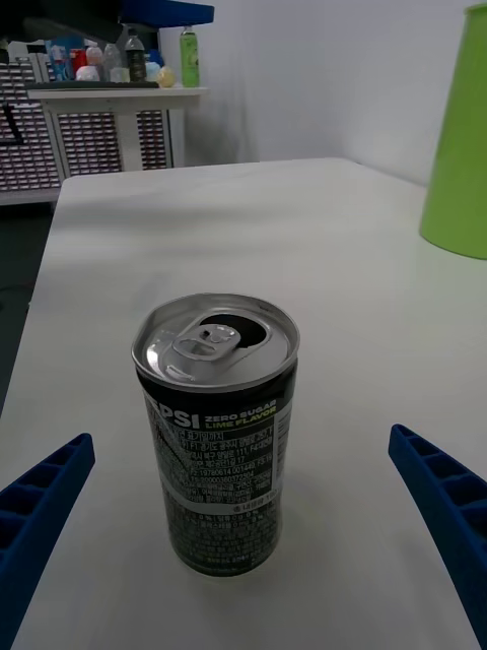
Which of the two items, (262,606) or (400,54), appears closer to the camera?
(262,606)

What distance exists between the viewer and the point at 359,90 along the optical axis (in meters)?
0.82

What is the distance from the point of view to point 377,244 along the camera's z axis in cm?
46.2

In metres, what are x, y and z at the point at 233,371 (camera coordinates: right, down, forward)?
(-0.002, 0.012, 0.111)

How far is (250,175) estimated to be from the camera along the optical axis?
76.4 cm

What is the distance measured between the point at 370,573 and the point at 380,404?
4.06 inches

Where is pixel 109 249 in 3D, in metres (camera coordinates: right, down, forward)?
(-0.148, -0.090, 0.453)

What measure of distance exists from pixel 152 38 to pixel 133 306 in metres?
3.26

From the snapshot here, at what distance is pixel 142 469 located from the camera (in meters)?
0.20

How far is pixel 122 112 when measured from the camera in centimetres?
140.2

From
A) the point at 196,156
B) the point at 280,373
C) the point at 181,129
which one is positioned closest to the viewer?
the point at 280,373

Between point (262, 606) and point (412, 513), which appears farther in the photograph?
point (412, 513)

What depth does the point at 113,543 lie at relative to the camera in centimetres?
17.0

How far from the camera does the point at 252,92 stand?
1.38 meters

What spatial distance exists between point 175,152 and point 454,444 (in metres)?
3.26

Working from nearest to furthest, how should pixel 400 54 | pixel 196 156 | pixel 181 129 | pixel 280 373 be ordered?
pixel 280 373 → pixel 400 54 → pixel 196 156 → pixel 181 129

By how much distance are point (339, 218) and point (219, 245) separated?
0.612ft

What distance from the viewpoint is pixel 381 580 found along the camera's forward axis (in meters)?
0.16

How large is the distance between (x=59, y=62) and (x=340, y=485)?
2013mm

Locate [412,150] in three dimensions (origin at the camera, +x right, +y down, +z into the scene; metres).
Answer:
(0.311, -0.319, 0.710)

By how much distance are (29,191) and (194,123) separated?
1524mm

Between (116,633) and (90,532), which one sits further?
(90,532)

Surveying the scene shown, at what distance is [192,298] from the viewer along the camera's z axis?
0.15 metres
